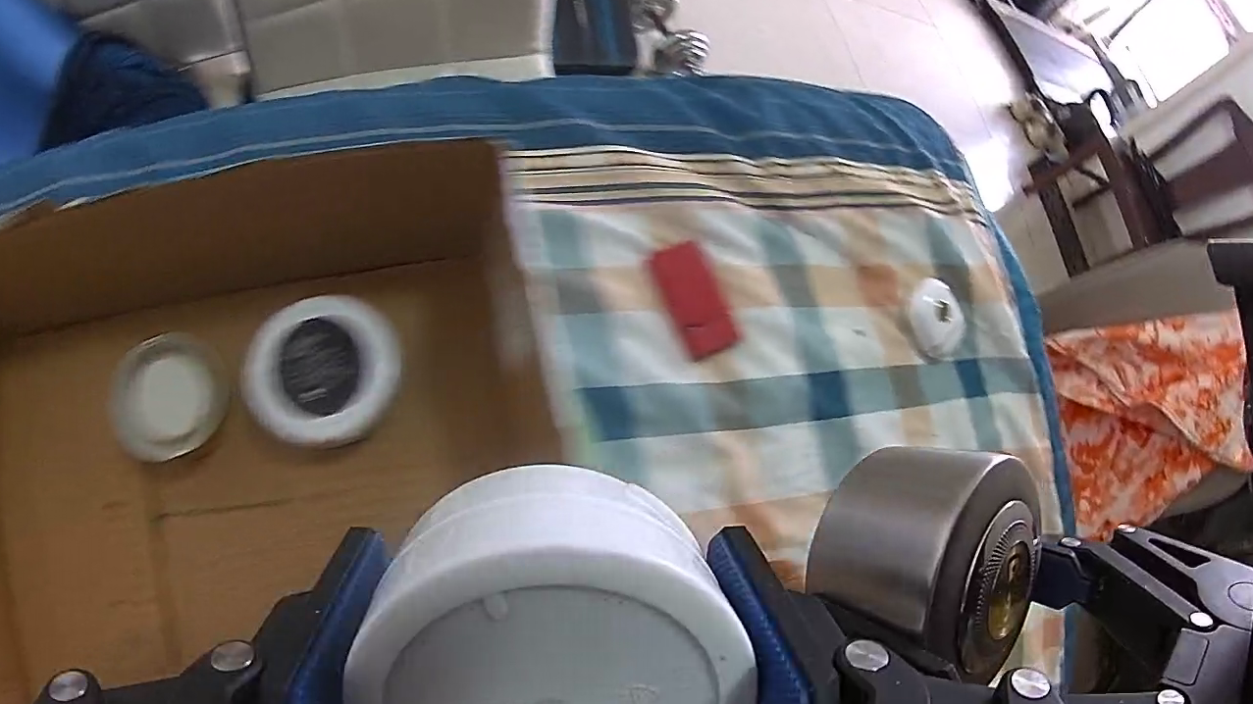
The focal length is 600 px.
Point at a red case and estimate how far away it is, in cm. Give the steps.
Location: (694, 300)
Edges: (668, 245), (719, 353)
Size in pixels = √((719 − 668)² + (353 − 245)²) = 119 px
Physical size ≈ 7.1 cm
Distance from the camera = focal length × physical size / size in pixels = 600 × 7.1 / 119 = 35.8 cm
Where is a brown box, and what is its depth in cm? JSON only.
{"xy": [51, 496], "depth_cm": 25.8}
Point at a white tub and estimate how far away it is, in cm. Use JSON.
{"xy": [551, 663], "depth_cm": 8.0}
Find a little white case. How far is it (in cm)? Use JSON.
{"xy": [936, 320], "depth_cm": 35.8}
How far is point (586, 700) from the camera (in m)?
0.080
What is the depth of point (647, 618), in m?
0.079
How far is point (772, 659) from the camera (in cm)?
7.8
